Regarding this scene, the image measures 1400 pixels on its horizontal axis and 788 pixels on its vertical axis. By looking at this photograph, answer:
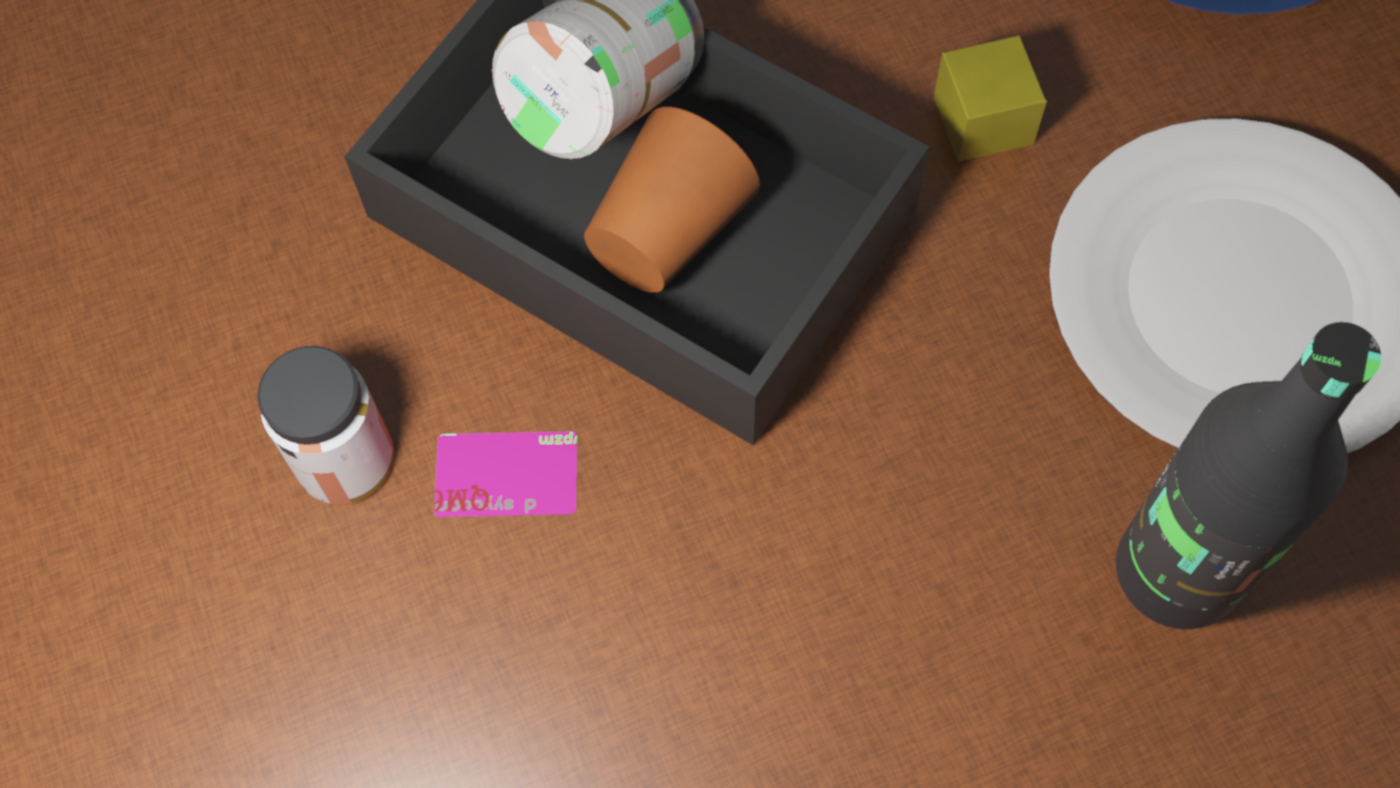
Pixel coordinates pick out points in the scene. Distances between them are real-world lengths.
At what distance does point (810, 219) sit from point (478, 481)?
0.903 ft

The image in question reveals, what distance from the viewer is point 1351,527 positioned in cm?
103.2

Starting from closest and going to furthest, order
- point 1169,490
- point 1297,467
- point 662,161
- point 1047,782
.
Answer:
point 1297,467 < point 1169,490 < point 1047,782 < point 662,161

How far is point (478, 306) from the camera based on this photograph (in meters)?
1.100

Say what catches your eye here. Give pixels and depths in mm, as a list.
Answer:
- cup (669, 199): 1041 mm
- card (506, 474): 1052 mm

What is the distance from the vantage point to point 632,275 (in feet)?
3.519

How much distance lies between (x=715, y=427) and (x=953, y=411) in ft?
0.486

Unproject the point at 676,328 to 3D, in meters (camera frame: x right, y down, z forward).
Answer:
(-0.015, -0.042, 1.089)

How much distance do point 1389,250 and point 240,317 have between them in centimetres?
73.4

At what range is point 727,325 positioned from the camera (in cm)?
108.9

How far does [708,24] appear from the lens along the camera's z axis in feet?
3.891

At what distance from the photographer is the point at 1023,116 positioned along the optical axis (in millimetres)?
1105

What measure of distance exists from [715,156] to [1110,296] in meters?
0.267

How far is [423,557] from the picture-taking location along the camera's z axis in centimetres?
103.2

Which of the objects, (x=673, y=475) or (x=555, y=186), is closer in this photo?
(x=673, y=475)

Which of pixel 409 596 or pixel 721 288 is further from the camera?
pixel 721 288

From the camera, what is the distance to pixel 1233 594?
94.8cm

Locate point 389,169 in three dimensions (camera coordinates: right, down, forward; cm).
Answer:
(-19.1, -13.8, 105.5)
